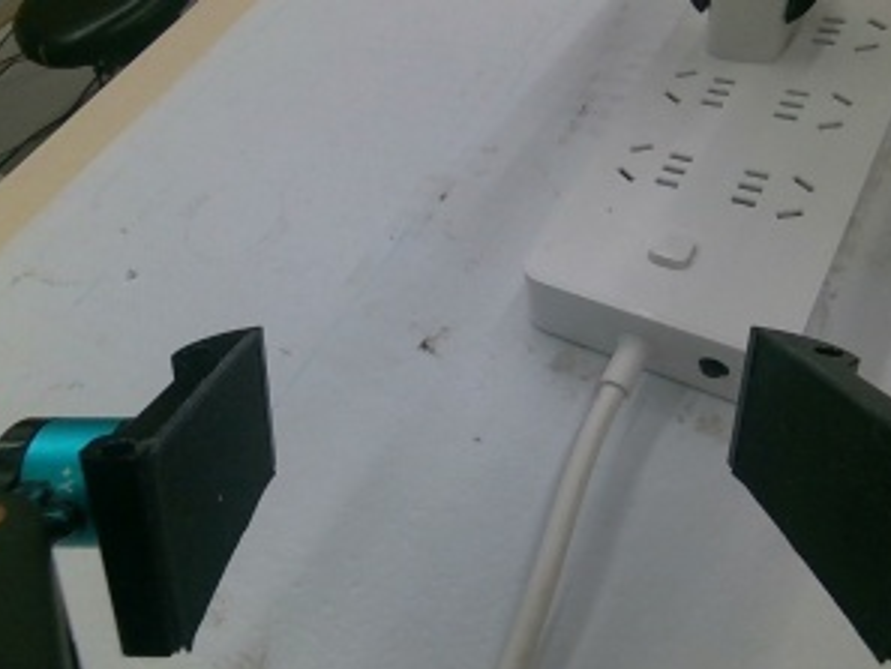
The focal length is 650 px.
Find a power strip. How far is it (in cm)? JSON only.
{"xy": [685, 253], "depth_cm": 19.7}
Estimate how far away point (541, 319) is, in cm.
22.5
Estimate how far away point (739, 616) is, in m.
0.167
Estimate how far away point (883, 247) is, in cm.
22.0
